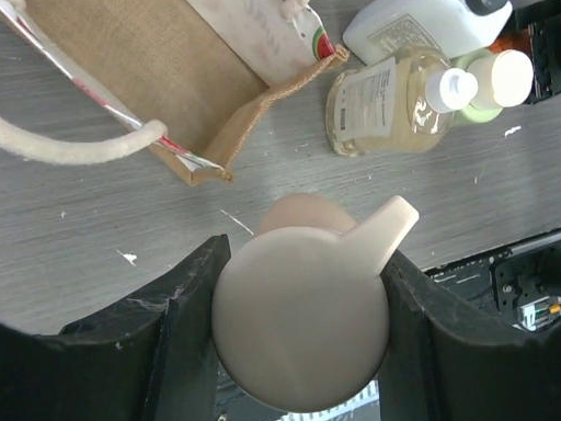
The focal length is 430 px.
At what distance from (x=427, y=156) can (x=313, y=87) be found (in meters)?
0.168

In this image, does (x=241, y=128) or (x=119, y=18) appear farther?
(x=119, y=18)

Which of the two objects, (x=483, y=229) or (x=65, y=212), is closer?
(x=65, y=212)

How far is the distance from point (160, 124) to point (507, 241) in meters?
0.498

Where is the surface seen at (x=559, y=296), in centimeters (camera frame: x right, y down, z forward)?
(37.4, 11.6, 55.5)

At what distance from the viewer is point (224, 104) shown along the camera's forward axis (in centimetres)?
42.8

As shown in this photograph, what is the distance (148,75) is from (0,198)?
0.543ft

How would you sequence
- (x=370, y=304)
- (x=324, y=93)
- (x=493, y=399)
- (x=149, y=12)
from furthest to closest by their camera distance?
(x=324, y=93) → (x=149, y=12) → (x=370, y=304) → (x=493, y=399)

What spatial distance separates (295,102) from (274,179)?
3.32 inches

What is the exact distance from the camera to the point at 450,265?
0.543 m

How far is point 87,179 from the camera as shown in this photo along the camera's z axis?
39.4cm

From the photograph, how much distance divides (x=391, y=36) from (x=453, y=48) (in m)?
0.064

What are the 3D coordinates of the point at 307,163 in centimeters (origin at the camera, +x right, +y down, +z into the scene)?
(2.9, -5.0, 46.3)

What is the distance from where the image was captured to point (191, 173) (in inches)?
16.53

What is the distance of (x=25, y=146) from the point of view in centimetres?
17.9

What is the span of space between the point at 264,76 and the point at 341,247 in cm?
33.1

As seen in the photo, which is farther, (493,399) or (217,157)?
(217,157)

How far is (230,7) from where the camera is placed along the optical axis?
375mm

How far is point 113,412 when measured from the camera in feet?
0.201

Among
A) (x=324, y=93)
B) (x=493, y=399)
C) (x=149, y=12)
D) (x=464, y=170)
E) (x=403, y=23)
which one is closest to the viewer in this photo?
(x=493, y=399)

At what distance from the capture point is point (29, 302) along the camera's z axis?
0.388m

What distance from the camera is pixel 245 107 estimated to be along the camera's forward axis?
0.335 metres

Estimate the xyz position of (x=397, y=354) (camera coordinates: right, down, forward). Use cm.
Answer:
(2.6, 3.1, 9.3)
